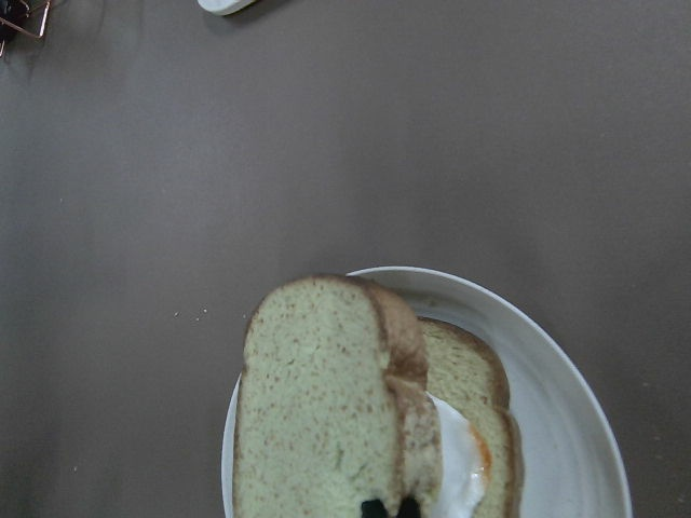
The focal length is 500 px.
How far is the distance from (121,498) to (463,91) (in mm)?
360

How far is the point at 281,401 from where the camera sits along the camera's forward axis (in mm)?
170

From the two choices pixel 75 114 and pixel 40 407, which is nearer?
pixel 40 407

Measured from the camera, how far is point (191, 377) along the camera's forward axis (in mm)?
344

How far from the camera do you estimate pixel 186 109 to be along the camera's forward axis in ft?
1.288

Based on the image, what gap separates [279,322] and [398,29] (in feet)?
0.702

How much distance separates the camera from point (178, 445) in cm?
34.0

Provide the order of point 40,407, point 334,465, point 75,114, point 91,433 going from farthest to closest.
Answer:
point 75,114 → point 40,407 → point 91,433 → point 334,465

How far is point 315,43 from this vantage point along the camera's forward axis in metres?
0.337

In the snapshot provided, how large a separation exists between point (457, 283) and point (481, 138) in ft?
0.281

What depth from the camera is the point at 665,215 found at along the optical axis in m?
0.219

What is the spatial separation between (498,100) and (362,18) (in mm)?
113

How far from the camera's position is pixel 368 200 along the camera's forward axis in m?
0.296

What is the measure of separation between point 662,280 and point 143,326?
33.5 cm

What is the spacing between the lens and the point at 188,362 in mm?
347

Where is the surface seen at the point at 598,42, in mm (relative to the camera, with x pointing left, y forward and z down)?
(-124, 245, -106)

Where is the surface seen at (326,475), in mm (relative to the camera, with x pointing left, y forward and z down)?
(6, 154, 67)

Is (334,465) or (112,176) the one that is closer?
(334,465)

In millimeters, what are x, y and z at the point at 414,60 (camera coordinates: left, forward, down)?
(-40, 295, -116)

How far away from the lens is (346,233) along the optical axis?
0.300 metres

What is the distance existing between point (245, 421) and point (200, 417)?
0.571 feet

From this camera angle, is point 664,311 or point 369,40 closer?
point 664,311

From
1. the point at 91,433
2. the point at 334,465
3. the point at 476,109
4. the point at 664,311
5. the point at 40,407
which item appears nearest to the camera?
the point at 334,465
